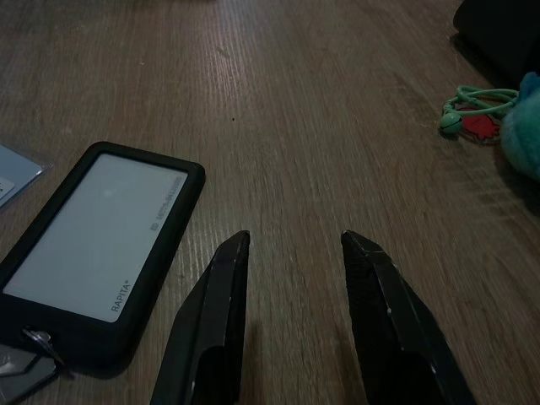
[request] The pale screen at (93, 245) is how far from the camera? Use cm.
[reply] About 16.1 cm from the camera.
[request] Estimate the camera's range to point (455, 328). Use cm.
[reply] 15.3 cm from the camera.
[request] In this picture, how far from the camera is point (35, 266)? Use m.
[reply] I'd say 0.155 m.
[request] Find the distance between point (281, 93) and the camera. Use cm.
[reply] I'd say 23.6 cm.
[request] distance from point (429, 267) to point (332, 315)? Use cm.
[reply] Looks like 5.7 cm.
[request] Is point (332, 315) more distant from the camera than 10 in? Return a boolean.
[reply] False
